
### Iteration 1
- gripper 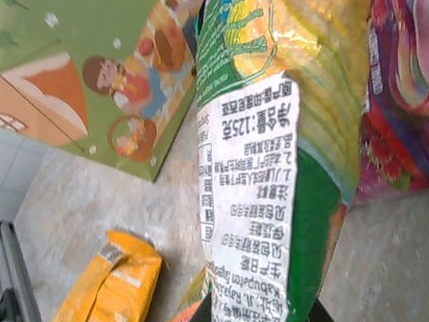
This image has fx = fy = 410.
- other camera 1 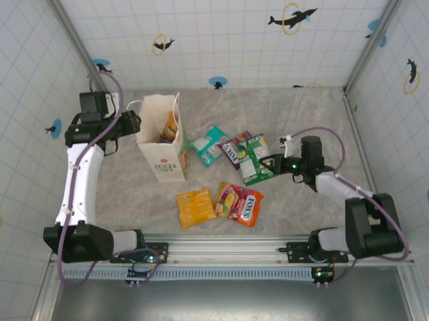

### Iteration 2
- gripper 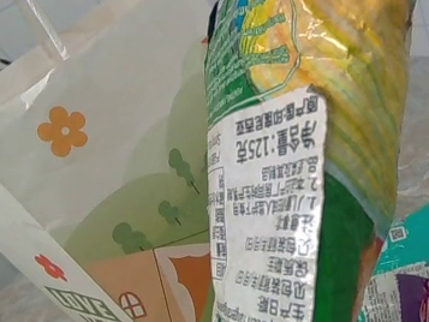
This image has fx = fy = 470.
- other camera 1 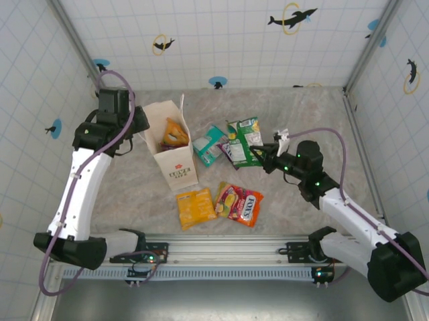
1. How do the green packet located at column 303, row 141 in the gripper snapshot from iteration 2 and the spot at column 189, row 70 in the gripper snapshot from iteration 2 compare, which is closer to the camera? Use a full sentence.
The green packet located at column 303, row 141 in the gripper snapshot from iteration 2 is the nearer one.
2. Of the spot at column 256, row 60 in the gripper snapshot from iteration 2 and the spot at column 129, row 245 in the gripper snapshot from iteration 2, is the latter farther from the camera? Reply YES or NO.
YES
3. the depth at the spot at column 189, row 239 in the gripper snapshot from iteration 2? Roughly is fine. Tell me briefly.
I'd say 298 mm.
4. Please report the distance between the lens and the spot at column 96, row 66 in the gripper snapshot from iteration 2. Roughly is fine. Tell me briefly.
Somewhere near 263 mm.
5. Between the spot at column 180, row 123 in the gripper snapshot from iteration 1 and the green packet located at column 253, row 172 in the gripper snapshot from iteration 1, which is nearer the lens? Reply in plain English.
The green packet located at column 253, row 172 in the gripper snapshot from iteration 1, by the look of it.
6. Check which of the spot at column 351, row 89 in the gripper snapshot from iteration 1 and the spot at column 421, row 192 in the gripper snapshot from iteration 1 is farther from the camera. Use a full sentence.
It's the spot at column 421, row 192 in the gripper snapshot from iteration 1.
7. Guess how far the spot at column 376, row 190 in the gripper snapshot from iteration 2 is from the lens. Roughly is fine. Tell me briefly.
It's about 60 mm away.
